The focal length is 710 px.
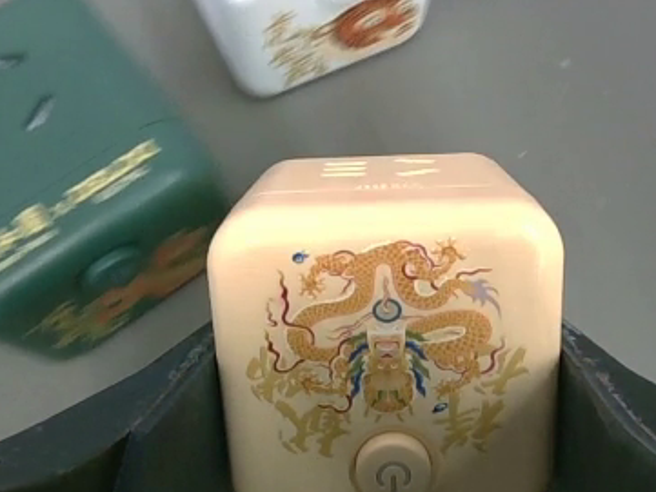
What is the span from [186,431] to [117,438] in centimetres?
2.1

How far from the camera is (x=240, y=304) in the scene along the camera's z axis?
113 millimetres

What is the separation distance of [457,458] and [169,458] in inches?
1.82

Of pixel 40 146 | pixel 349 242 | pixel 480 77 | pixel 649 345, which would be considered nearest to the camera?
pixel 349 242

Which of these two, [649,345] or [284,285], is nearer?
[284,285]

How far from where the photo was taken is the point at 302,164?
0.479ft

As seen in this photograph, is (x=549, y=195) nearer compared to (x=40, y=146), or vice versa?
(x=40, y=146)

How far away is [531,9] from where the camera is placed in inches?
8.68

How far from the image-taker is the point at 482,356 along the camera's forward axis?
0.11m

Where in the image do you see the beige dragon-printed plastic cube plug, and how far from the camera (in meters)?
(386, 331), 0.111 meters

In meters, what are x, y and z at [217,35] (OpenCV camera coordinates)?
(-0.030, -0.058, 0.198)

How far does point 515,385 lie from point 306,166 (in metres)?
0.06

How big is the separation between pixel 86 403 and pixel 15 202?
2.23 inches

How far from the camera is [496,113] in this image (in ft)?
0.69

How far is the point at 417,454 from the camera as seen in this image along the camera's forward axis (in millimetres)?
114

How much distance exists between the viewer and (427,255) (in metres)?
0.11

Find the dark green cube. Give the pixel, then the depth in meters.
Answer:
[22, 240], 0.139 meters

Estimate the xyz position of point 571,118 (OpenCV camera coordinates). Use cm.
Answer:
(7.4, -3.9, 21.0)

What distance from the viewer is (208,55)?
213mm
